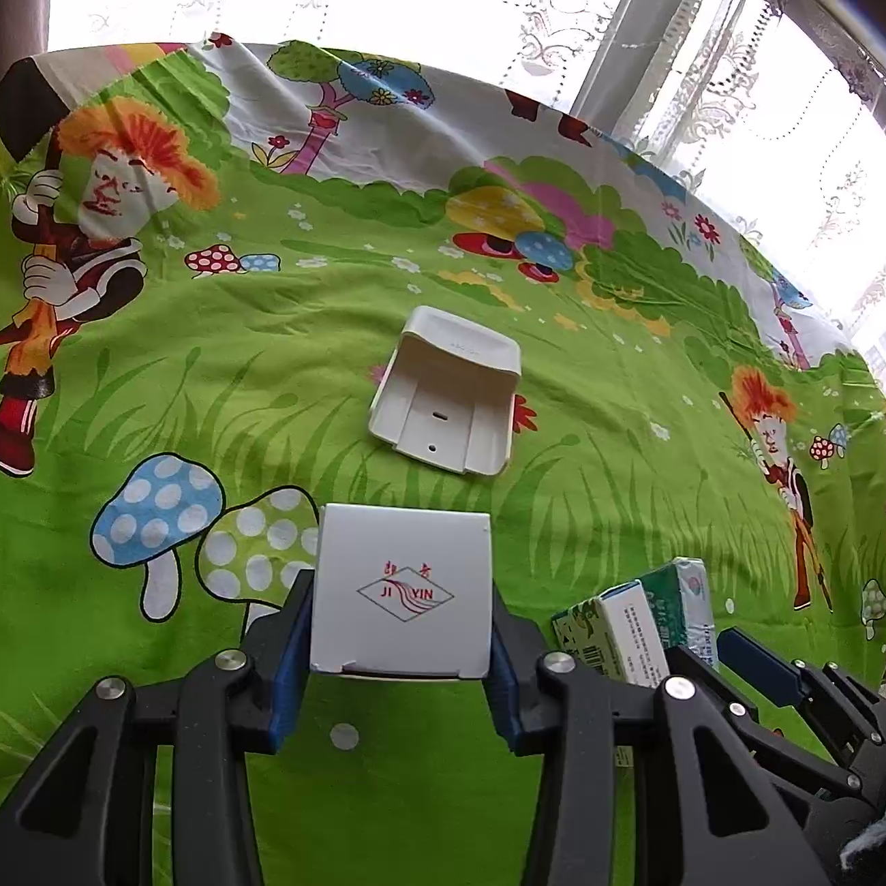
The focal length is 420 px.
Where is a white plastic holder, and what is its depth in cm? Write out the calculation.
Position in the image: (442, 404)
Edge pixels: (386, 370), (512, 413)
Span in the image = sqrt((512 - 386)**2 + (413 - 370)**2) = 133 px
Actual span ~ 6.4 cm
Distance = focal length * actual span / span in the image = 420 * 6.4 / 133 = 20.2 cm
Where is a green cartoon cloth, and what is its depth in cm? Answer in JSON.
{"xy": [120, 416], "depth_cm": 15.4}
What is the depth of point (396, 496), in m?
0.17
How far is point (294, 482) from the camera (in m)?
0.16
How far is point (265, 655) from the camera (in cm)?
7.8
